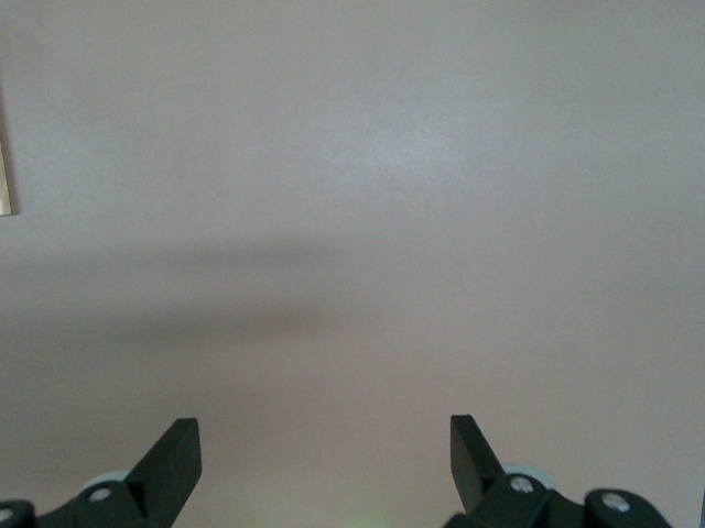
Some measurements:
Q: Need depth of the surface at (x=290, y=421) from the camera. In cm, please. Round it.
A: 66
Q: distance camera the surface at (x=257, y=501)
In cm, please. Round it.
A: 68
Q: Please report the distance between the lens and the surface at (x=340, y=499). In cm, please. Round it.
A: 69
Q: Depth check: which is nearer the camera, the surface at (x=490, y=457) or the surface at (x=366, y=325)?
A: surface at (x=490, y=457)
Q: Is it more than 100 centimetres from the camera to the surface at (x=459, y=23)?
A: no
Q: If I'm looking through this camera, how far away is the surface at (x=205, y=56) (cm)? Round it.
A: 56
